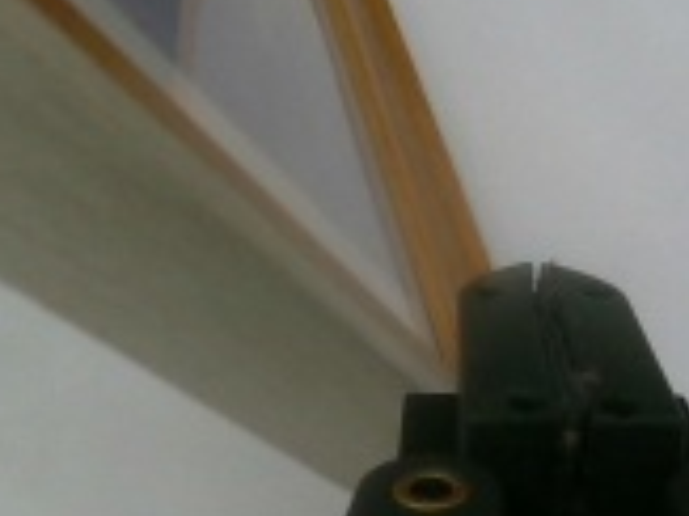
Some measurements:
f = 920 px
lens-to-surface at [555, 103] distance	253 millimetres.
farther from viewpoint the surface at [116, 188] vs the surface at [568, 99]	The surface at [568, 99].
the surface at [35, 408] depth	208 millimetres.
